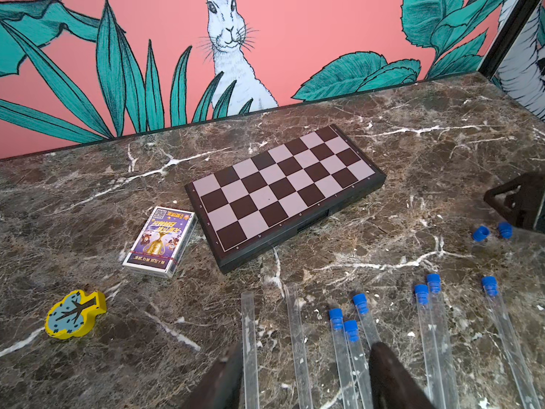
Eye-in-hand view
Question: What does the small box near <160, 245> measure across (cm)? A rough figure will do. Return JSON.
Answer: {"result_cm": 7}

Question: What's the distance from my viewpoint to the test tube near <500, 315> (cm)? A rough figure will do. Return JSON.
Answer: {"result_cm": 31}

